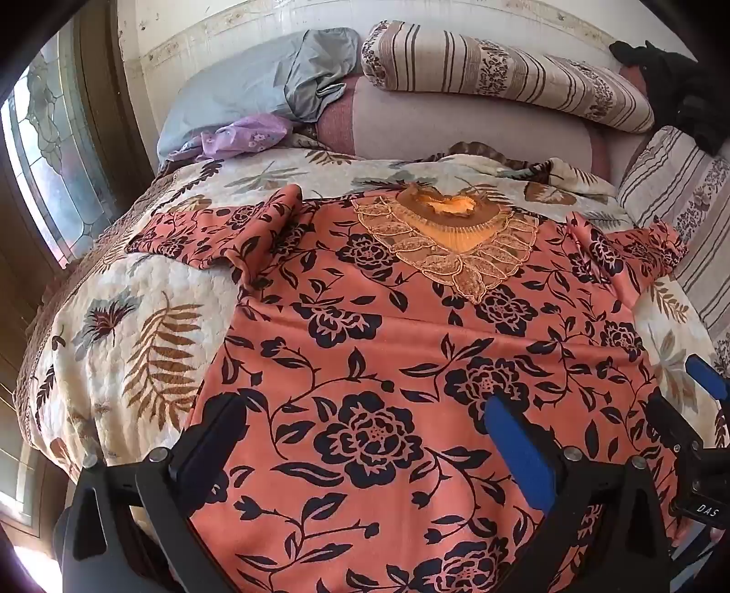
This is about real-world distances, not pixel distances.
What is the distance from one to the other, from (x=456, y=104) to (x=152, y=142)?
1.197 metres

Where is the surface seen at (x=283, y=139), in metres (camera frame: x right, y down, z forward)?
(-0.195, -0.423, 0.564)

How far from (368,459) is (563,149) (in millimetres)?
767

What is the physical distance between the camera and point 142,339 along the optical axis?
249 mm

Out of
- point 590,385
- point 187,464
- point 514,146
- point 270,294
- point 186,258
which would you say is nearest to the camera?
point 187,464

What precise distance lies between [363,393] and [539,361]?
0.159 m

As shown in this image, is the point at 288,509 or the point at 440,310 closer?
the point at 288,509

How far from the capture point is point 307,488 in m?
0.163

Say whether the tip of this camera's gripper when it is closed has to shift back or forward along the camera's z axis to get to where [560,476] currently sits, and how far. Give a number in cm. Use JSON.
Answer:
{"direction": "back", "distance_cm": 7.6}

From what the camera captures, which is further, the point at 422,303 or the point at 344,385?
the point at 422,303

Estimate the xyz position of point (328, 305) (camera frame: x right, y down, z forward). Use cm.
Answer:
(-3.5, -0.8, 27.9)

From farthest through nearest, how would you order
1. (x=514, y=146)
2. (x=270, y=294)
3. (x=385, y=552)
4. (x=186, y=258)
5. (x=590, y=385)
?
(x=514, y=146) > (x=186, y=258) > (x=270, y=294) > (x=590, y=385) > (x=385, y=552)

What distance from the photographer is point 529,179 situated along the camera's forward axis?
19.04 inches

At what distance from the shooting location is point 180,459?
62mm

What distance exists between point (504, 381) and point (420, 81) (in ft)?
1.953

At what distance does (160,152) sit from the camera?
0.594 metres

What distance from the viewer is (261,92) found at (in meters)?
0.511

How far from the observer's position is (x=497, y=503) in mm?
145

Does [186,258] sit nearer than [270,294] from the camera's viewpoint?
No

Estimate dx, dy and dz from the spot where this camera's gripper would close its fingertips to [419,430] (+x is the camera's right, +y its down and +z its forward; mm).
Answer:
(40, 50, 56)

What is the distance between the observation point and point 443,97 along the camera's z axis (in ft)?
1.574

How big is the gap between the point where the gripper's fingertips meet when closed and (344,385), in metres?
0.088

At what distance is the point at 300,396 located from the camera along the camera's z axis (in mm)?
210

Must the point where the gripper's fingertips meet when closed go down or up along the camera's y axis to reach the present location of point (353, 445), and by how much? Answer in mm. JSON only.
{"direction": "down", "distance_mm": 58}

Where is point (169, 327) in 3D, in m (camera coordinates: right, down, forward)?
(-0.221, 0.016, 0.262)

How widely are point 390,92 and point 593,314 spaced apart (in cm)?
60.7

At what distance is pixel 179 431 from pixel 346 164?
22.13 inches
